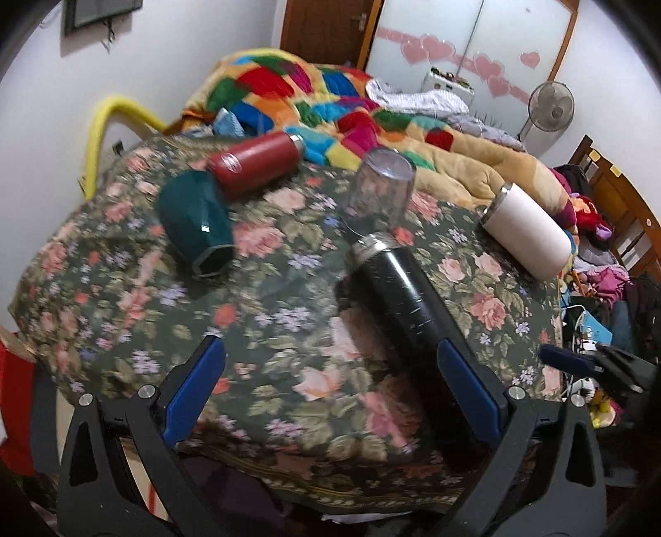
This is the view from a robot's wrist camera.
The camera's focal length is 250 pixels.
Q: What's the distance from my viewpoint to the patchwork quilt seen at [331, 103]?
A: 0.70 meters
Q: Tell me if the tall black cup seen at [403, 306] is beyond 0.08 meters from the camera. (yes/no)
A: yes
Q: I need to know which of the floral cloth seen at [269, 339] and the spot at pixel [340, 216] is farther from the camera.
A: the spot at pixel [340, 216]
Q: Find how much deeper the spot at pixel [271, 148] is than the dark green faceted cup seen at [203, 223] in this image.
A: 0.08 meters
